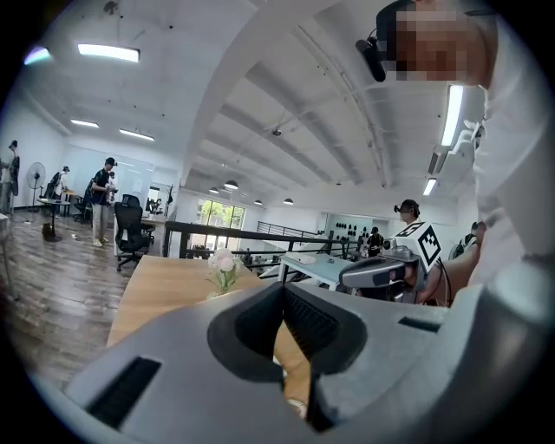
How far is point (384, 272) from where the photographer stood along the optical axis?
0.539 ft

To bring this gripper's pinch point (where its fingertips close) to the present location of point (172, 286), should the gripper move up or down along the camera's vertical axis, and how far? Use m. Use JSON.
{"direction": "down", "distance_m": 0.300}

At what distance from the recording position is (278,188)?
685.3 centimetres

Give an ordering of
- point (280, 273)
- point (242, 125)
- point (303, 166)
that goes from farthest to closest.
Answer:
point (303, 166), point (242, 125), point (280, 273)

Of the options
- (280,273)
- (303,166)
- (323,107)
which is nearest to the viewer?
(280,273)

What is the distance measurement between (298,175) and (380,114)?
4.502 meters

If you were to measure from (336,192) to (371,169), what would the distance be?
1908mm

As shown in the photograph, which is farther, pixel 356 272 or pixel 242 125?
pixel 242 125

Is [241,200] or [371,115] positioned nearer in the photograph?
[371,115]

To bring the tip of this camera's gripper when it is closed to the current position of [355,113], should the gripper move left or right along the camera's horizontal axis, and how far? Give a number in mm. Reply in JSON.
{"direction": "right", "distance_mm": 1350}

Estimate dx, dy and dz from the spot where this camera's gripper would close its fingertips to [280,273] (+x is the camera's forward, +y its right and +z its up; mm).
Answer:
(1527, 0, -672)

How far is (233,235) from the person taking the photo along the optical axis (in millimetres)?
1317

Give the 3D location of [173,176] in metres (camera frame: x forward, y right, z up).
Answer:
(4.322, -4.295, 1.701)

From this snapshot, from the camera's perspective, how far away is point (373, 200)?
4.609m

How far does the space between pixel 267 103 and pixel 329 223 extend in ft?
16.773

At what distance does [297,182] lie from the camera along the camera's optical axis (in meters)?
6.238

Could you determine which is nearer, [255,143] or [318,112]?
[318,112]

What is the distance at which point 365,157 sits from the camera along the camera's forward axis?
11.312 feet

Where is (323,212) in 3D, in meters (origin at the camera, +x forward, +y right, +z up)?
(5.863, 2.029, 0.253)

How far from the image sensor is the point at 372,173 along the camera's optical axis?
13.644 ft

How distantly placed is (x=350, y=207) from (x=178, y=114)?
6.837 meters

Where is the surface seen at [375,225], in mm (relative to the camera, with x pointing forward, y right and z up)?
(4781, 3981, -282)

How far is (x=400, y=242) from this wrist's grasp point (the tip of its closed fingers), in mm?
240

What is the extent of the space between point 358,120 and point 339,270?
266.6 centimetres

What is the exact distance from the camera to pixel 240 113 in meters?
2.791

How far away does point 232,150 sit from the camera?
429.2cm

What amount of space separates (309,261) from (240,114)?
377.6cm
